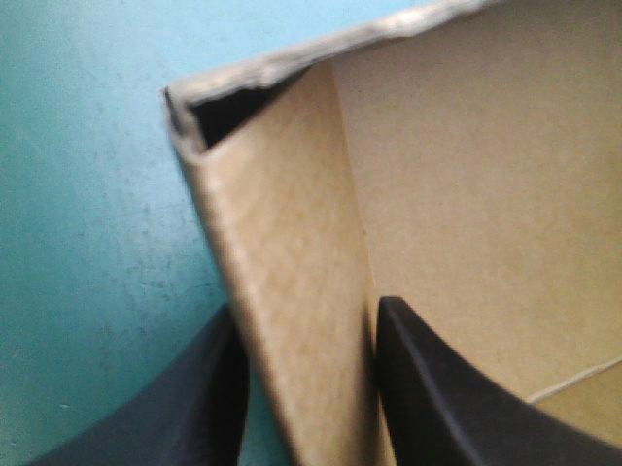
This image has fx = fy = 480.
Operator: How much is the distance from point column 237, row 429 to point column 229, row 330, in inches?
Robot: 0.8 in
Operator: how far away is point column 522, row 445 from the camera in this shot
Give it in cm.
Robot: 6.0 cm
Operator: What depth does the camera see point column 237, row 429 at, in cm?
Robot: 10.1 cm
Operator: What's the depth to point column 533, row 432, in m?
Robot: 0.064 m
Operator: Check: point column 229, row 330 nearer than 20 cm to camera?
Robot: yes
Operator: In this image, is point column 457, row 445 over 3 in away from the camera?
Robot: no
